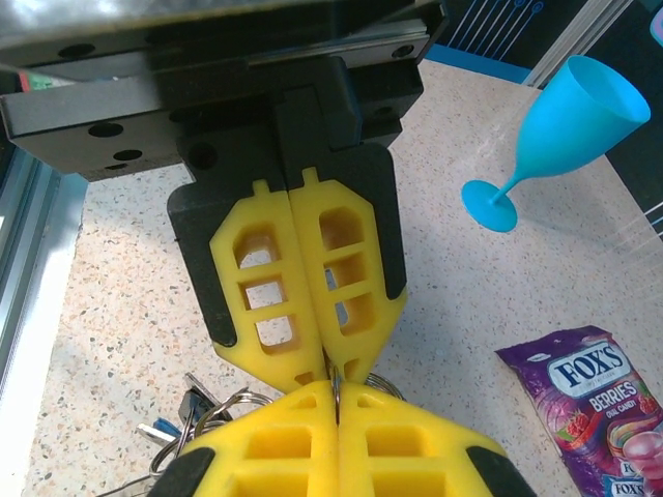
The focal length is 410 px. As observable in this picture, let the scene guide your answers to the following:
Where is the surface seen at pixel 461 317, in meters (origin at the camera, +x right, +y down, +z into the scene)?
(0.118, 0.059, 0.371)

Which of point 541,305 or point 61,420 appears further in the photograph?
point 541,305

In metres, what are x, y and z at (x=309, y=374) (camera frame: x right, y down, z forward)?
(-0.006, 0.032, 0.106)

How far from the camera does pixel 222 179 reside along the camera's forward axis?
0.308ft

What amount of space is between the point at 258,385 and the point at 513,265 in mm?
299

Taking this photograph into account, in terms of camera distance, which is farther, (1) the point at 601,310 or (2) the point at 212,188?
(1) the point at 601,310

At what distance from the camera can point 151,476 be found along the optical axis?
0.743ft

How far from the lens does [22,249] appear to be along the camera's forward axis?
0.280m

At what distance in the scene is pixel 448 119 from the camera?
0.547m

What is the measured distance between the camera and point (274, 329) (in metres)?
0.298

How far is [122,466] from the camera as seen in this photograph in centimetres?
22.9

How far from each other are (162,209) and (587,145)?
36.0 centimetres

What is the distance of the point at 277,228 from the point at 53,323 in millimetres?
239

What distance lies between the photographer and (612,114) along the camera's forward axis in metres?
0.315

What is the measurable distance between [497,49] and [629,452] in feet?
2.145

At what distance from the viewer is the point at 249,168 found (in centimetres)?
9.5

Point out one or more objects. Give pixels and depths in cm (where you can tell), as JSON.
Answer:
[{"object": "keyring", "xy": [335, 376]}, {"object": "blue tag", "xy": [161, 428], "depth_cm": 24.4}]

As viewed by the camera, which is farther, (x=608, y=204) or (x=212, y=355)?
(x=608, y=204)
